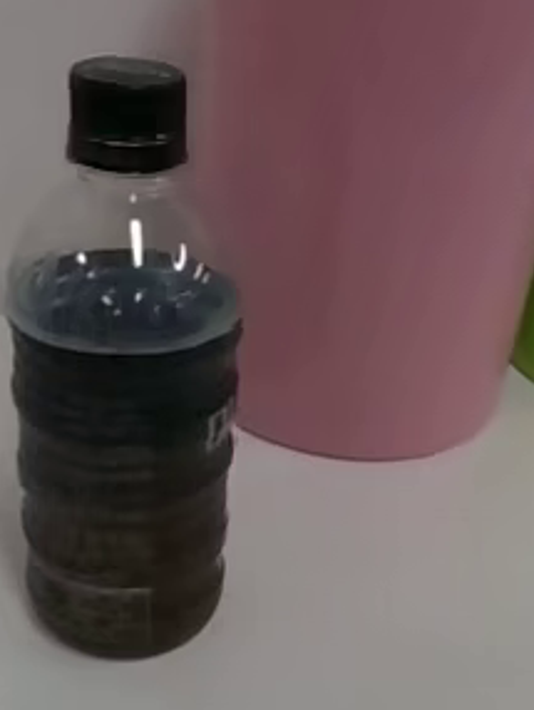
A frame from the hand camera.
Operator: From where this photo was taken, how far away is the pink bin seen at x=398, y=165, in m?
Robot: 0.366 meters.
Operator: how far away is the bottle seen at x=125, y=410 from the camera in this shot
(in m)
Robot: 0.266 meters.
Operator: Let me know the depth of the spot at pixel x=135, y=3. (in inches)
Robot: 18.9 inches.
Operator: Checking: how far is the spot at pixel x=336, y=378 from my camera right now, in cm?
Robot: 41.1 centimeters.
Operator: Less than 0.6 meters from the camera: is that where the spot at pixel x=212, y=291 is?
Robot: Yes.
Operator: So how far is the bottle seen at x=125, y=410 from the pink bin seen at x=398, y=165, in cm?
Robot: 15.6 centimeters.
